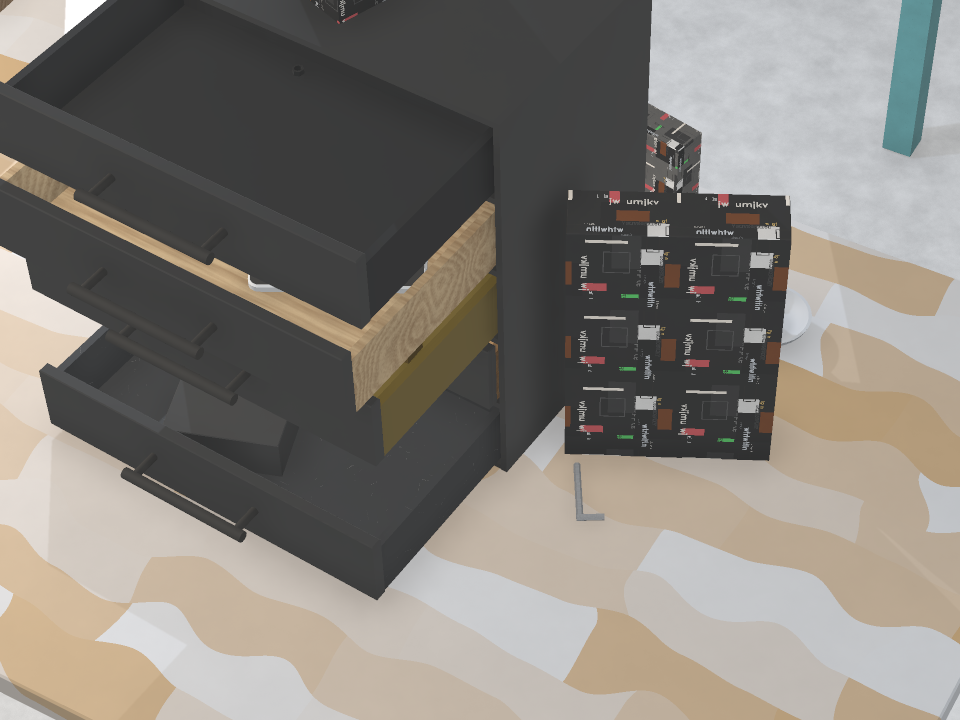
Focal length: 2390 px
The z-distance from the camera to the spot at column 778, row 355 is 2.10 m.
The spot at column 557, row 213 appears at a camera distance of 2.06 m.
The estimated distance from the spot at column 106, row 629 to the hex key at pixel column 579, row 498 is 0.44 m.
In camera coordinates, the hex key at pixel column 579, row 498 has a depth of 2.17 m.
In camera coordinates, the box at pixel column 674, row 322 has a depth of 2.08 m.
The range from the camera to the spot at column 576, row 383 is 2.14 m.
Going straight from the spot at column 375, row 245 to the box at pixel column 674, row 322 covers 0.35 m.
